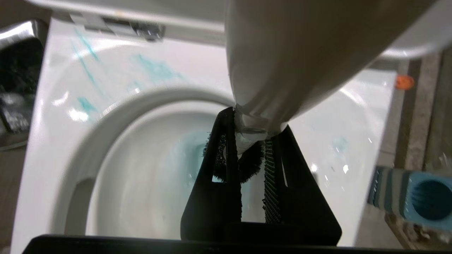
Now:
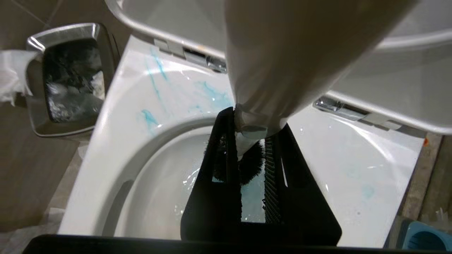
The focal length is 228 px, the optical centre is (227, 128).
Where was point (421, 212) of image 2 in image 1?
[425, 162]
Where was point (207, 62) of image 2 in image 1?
[135, 30]
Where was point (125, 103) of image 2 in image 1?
[59, 94]
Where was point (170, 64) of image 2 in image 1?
[99, 42]
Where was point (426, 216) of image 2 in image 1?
[430, 164]
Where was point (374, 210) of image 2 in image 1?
[351, 162]
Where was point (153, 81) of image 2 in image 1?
[84, 64]
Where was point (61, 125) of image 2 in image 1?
[22, 135]
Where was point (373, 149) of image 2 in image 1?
[339, 95]
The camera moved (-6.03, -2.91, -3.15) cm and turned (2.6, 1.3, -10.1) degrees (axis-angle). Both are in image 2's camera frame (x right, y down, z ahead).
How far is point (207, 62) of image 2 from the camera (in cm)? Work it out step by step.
Same point in image 1: (135, 30)
Lens distortion: small
Corrected for the turn = (135, 30) rotated by (-2.6, -1.3, 10.1) degrees = (148, 26)
Disparity in x = 148 - 207 = -59 px
Pixels from centre = 148 - 227 = -79 px
Depth = (focal length * move right - pixels from centre * move ahead) / disparity = (228 * (-6.03) - (-79) * (-3.15)) / (-59) = (-1374.84 - 248.85) / (-59) = -1623.69 / (-59) = 27.5 cm
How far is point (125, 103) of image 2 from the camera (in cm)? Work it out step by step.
Same point in image 1: (59, 94)
Lens distortion: small
Corrected for the turn = (59, 94) rotated by (-2.6, -1.3, 10.1) degrees = (60, 74)
Disparity in x = 60 - 125 = -65 px
Pixels from centre = 60 - 227 = -167 px
Depth = (focal length * move right - pixels from centre * move ahead) / disparity = (228 * (-6.03) - (-167) * (-3.15)) / (-65) = (-1374.84 - 526.05) / (-65) = -1900.89 / (-65) = 29.2 cm
